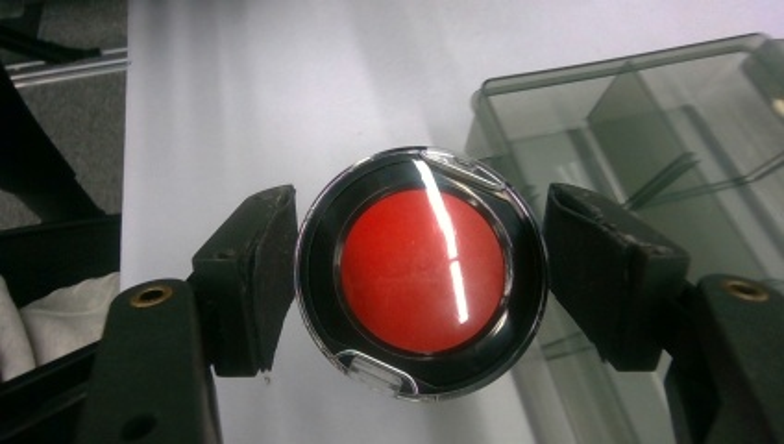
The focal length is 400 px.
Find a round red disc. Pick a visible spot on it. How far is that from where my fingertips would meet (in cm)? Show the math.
Where the fingertips would meet: at (423, 245), depth ≈ 11.2 cm
Round red disc: at (422, 272), depth ≈ 8.6 cm
Forward = object depth − fingertip depth = 8.6 − 11.2 = -2.6 cm
Right of the fingertips ≈ -0.2 cm
Down from the fingertips ≈ 0.4 cm
Total distance = √(forward² + right² + down²) = √((-2.6)² + (-0.2)² + 0.4²) = 2.6 cm
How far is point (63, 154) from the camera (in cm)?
100.9
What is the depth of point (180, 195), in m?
0.176
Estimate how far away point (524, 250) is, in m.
0.088
